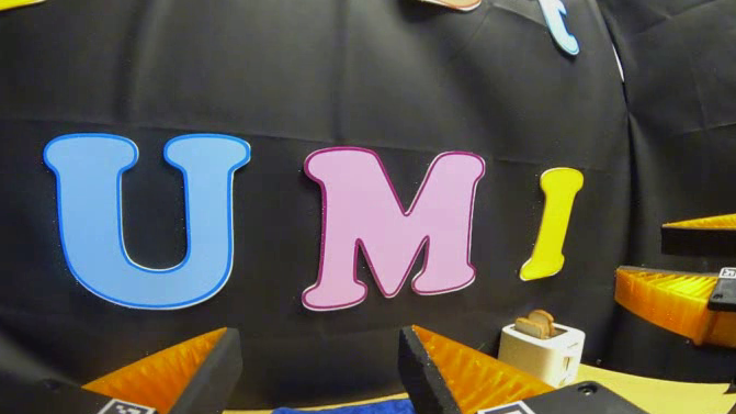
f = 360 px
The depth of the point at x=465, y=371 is 111 mm.
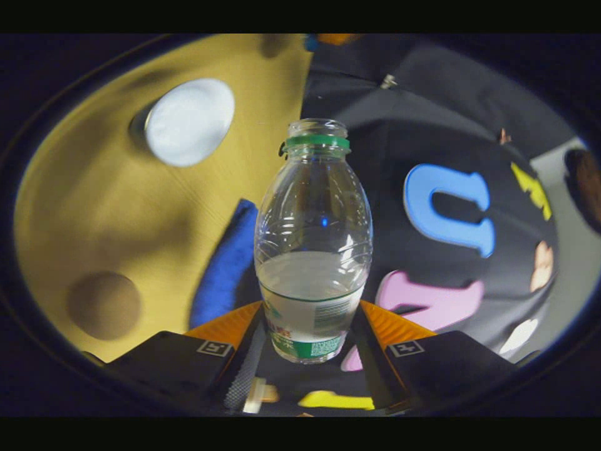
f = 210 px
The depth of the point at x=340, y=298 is 92 mm.
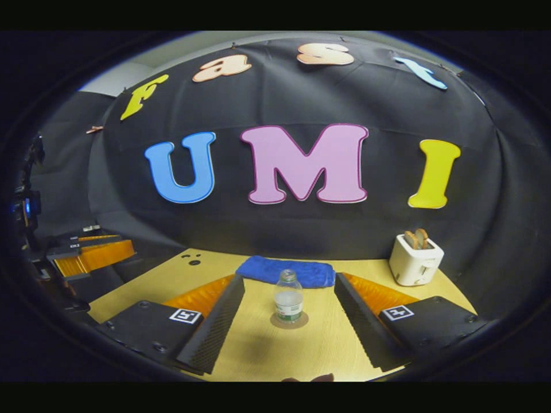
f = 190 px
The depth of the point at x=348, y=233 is 676 mm.
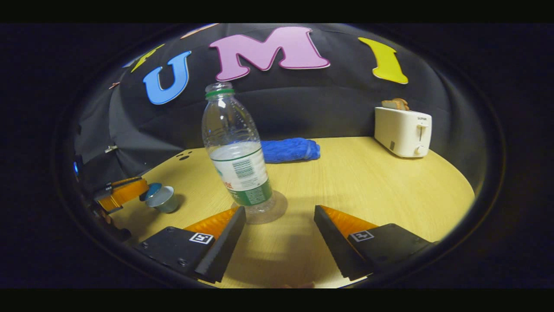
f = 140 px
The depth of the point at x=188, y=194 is 281 mm.
